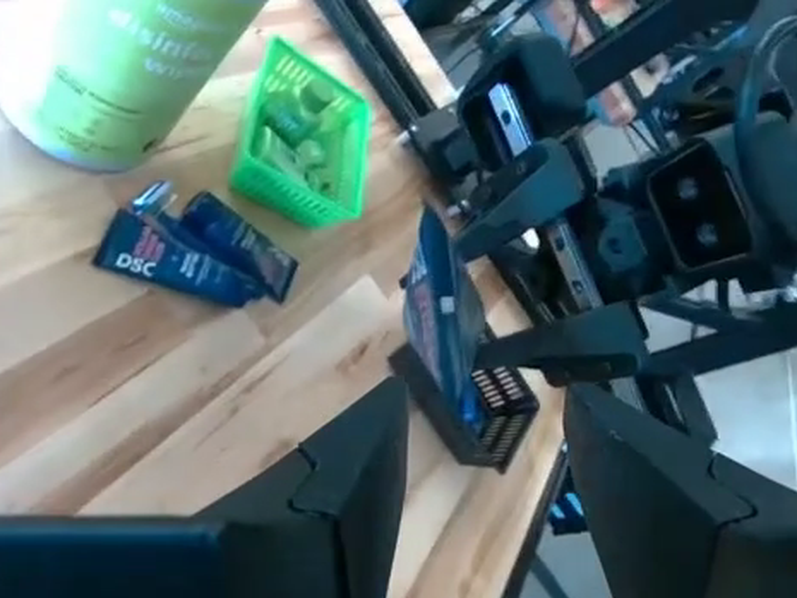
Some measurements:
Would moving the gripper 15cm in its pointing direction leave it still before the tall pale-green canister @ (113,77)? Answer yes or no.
yes

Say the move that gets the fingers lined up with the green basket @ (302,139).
left 12.3cm; up 3.3cm

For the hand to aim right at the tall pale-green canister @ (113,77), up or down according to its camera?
up

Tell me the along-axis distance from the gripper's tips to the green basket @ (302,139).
39.8cm

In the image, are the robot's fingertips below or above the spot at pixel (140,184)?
below

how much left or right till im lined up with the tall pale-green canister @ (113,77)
left 19.4cm

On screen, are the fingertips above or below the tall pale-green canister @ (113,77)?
below

